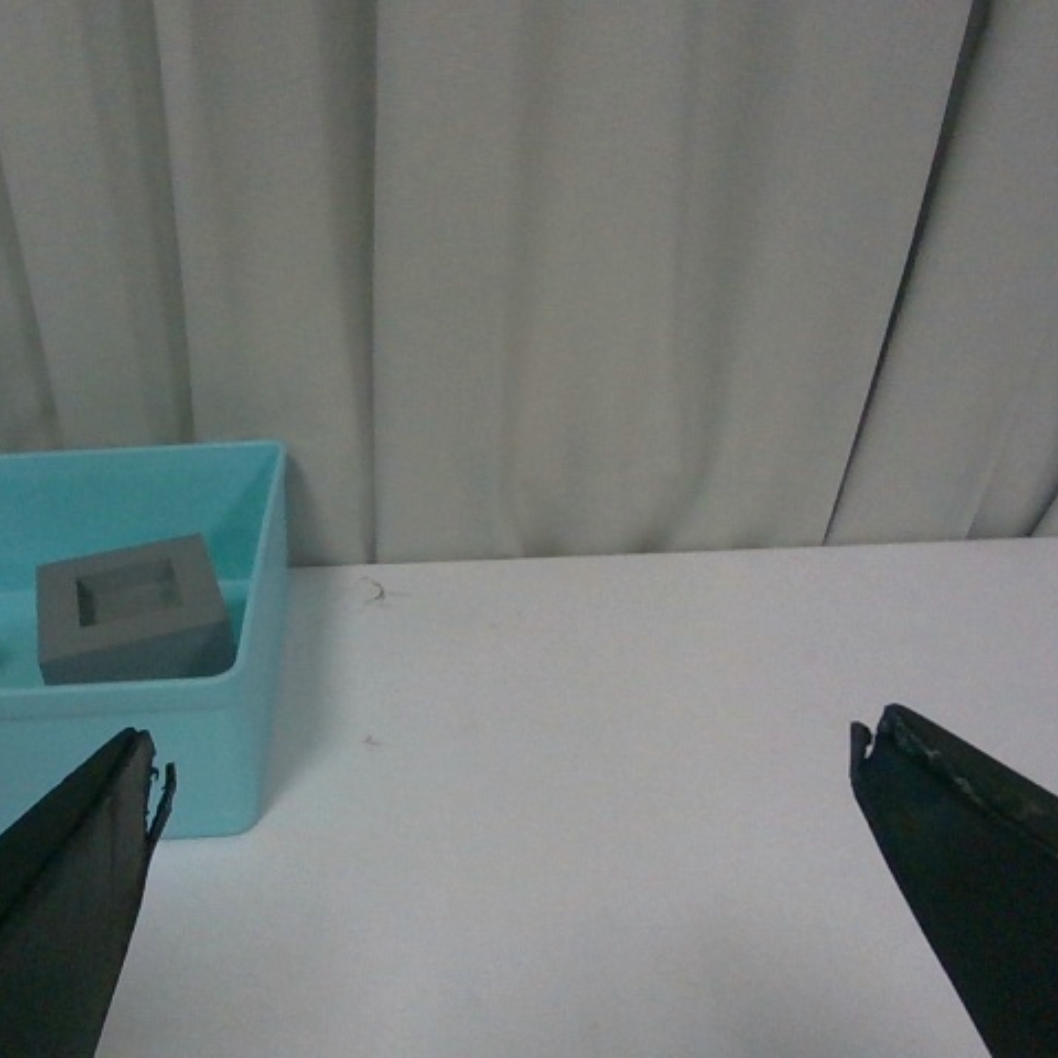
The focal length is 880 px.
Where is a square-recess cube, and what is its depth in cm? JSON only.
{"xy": [128, 611], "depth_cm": 45.1}
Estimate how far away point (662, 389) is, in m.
0.557
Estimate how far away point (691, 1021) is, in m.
0.336
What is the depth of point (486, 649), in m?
0.535
